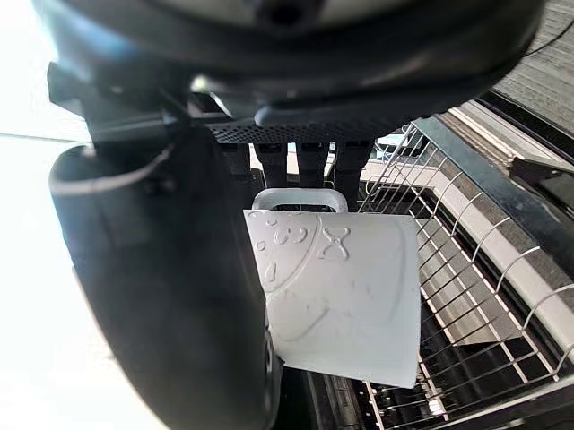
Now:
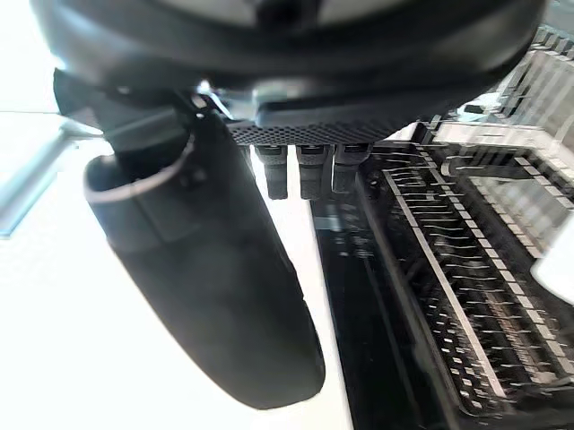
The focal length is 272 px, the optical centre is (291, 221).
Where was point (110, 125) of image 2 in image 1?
on the gripper
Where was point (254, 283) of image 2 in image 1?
on the gripper
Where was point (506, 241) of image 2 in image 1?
hidden
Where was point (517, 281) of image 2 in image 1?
hidden
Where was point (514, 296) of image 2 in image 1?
hidden
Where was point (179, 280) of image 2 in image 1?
on the gripper
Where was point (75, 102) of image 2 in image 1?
on the gripper
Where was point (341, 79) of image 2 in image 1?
on the gripper
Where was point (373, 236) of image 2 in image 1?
hidden
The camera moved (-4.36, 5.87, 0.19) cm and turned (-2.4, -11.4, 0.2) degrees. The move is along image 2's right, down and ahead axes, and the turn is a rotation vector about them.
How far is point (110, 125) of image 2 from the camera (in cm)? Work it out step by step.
Same point in image 1: it moves with the camera, so can't triangulate
Depth by eye ~ 4.8 cm
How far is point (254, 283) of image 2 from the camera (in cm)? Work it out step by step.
Same point in image 1: it moves with the camera, so can't triangulate
Depth by eye ~ 6.0 cm
